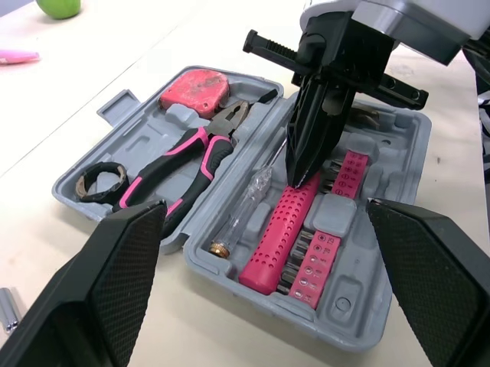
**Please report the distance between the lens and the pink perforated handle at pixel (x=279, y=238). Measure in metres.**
Its depth is about 0.185 m.

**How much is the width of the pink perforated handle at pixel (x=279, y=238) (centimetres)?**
Looks like 1.9 cm.

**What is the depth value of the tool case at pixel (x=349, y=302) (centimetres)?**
Around 17.1 cm.

